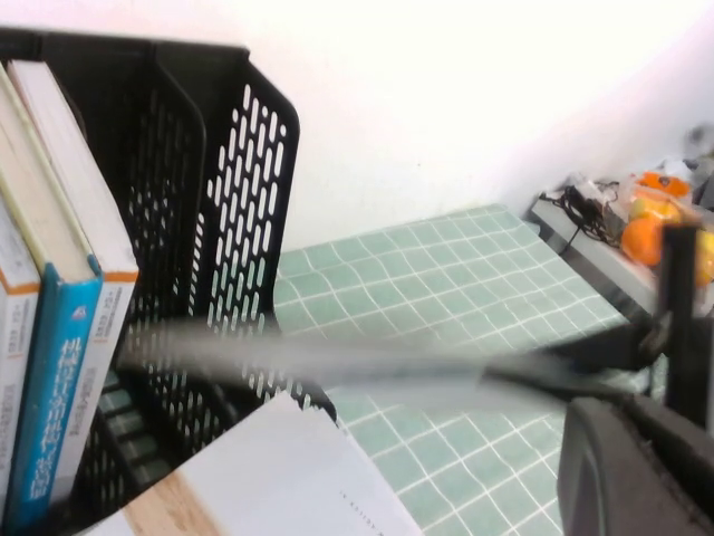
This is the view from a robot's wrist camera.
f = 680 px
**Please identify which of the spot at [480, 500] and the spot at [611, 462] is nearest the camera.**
the spot at [611, 462]

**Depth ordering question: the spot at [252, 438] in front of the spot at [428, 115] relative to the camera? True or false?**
true

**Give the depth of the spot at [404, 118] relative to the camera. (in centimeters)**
approximately 75.8 cm

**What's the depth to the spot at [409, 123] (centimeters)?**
approximately 77.1 cm

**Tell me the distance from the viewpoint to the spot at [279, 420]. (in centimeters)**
approximately 48.1 cm

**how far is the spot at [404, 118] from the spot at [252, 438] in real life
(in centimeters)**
approximately 42.8 cm

